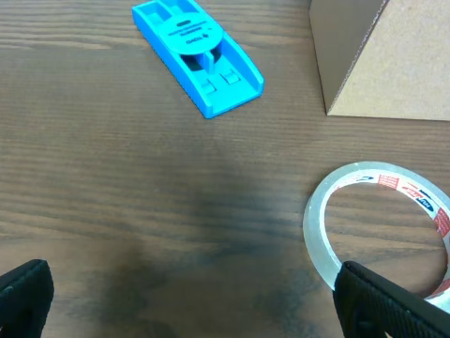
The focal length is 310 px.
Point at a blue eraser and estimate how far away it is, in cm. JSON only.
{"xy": [210, 65], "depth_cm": 24.2}
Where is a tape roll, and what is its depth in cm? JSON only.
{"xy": [377, 173], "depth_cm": 19.6}
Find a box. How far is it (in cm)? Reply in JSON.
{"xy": [401, 48], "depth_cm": 17.5}
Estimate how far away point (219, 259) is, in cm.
18.0
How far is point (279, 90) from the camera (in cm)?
24.6
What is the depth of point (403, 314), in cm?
6.7
